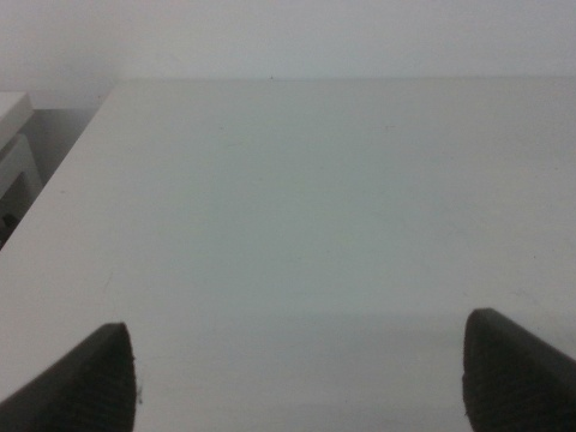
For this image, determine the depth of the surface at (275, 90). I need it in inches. 23.7 in
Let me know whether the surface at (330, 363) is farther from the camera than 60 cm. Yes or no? no
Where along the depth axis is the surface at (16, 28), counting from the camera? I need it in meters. 0.598 m
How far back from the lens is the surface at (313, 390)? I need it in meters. 0.270 m
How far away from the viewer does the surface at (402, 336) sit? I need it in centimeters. 29.9 cm
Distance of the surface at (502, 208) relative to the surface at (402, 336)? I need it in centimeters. 15.4 cm
